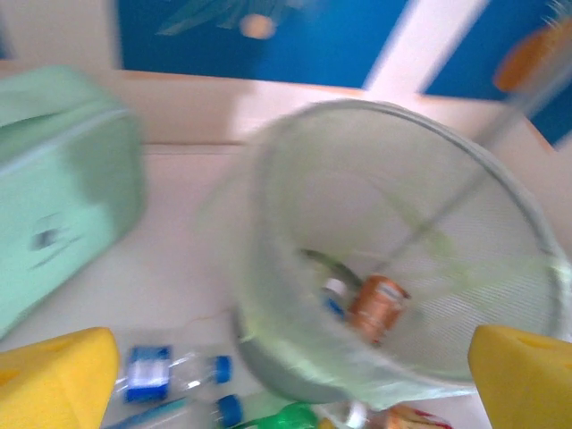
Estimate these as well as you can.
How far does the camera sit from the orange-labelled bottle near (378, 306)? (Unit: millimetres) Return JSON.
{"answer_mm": 441}
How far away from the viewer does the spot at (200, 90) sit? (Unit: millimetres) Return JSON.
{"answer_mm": 561}
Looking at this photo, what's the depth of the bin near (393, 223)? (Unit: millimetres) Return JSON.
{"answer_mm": 449}
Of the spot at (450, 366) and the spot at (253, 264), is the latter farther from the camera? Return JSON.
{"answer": false}
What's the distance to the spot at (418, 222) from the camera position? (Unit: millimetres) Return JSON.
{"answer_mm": 424}
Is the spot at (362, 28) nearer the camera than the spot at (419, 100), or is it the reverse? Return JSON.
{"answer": "spot at (362, 28)"}
